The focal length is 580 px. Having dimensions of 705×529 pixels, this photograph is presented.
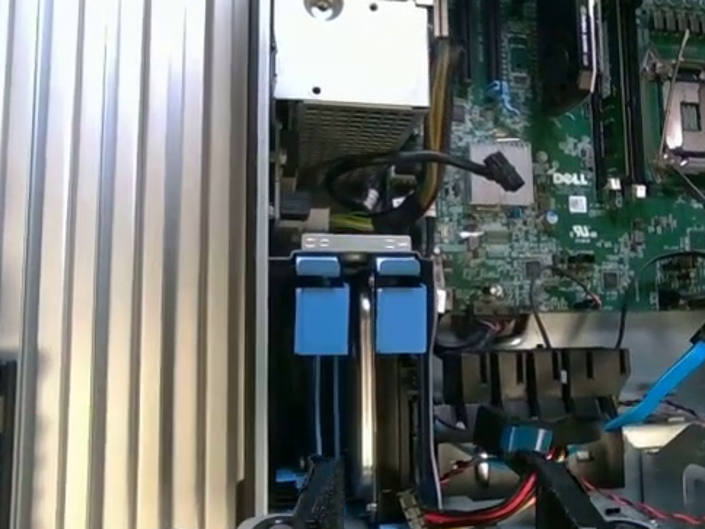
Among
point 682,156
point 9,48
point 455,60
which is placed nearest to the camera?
point 455,60

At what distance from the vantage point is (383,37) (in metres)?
0.23

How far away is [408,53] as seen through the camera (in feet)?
0.76

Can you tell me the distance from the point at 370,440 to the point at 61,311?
236 mm

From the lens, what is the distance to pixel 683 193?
1.340 feet

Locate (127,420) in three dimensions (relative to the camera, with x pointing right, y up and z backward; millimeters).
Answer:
(-140, -98, -369)

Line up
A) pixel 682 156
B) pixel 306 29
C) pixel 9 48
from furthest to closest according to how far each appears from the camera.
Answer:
pixel 682 156, pixel 9 48, pixel 306 29

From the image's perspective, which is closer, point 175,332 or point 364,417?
point 364,417

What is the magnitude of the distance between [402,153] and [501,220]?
0.416 ft

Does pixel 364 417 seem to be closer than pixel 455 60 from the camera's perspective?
Yes

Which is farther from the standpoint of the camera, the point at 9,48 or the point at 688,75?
the point at 688,75

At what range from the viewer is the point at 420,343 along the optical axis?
233 millimetres

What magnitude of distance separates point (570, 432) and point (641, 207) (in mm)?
256

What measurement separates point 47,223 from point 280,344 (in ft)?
0.68

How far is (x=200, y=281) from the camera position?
381 millimetres

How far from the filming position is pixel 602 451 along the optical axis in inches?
11.75

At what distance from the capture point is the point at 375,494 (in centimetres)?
23.0

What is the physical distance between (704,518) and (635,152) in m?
0.26

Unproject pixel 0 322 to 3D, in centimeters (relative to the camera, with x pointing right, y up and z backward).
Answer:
(-21.5, -3.6, -36.3)

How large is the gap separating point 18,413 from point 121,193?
148 millimetres

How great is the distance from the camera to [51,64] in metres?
0.38

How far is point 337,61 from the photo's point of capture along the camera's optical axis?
22.7cm

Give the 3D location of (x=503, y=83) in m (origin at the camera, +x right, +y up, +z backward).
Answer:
(0.102, 0.122, -0.378)
